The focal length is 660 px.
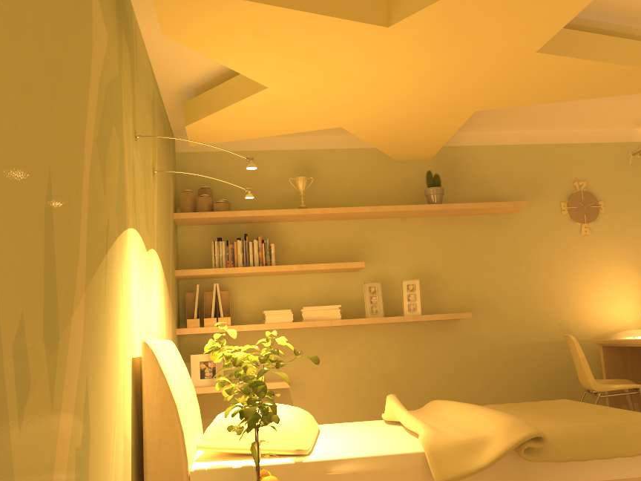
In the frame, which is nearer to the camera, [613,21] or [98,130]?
[98,130]

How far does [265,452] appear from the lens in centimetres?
270

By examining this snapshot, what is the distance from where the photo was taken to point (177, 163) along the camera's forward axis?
4938 mm

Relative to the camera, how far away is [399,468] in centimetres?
265

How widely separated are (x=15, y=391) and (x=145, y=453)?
1.42m

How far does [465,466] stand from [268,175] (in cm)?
295

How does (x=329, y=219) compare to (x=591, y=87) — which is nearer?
(x=591, y=87)

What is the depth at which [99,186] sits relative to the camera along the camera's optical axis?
2.10 m

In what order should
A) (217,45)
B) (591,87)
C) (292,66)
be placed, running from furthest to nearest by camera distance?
(591,87) > (292,66) > (217,45)

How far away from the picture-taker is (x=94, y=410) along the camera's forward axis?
1.90 m

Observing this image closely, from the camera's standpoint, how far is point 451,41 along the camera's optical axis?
9.78 feet

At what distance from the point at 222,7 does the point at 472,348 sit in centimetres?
336

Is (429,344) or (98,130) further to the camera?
(429,344)

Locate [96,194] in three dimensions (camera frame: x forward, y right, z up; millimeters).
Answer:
(2046, -697, 145)

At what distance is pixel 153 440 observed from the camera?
256 cm

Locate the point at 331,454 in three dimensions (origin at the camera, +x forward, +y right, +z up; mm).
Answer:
(2708, 47, -879)

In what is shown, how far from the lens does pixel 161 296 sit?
12.0 feet

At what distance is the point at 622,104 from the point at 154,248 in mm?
3487

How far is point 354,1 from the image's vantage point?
2.75 meters

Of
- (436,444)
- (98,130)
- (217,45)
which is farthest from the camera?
(217,45)

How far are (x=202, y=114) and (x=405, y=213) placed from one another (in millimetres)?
1789

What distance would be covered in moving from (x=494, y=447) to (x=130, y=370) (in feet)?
4.81

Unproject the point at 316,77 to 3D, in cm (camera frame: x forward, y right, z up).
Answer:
(330, -2, 82)
